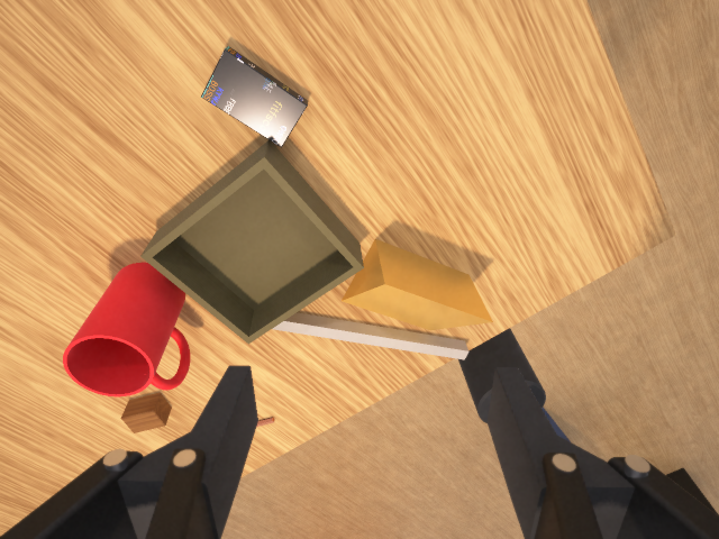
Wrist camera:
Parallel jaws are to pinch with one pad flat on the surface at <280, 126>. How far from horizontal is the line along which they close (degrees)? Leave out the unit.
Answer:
90
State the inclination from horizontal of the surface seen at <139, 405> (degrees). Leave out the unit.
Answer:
90
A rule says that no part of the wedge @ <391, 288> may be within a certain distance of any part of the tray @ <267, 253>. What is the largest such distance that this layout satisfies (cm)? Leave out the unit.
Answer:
1
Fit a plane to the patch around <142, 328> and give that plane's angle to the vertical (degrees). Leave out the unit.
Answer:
0
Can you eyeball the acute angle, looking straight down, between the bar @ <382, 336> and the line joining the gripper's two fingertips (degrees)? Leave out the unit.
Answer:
16
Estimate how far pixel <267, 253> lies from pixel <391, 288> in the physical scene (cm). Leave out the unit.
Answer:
14
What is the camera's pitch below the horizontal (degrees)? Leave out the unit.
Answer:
57
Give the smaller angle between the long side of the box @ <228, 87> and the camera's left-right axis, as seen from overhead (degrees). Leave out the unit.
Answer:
35
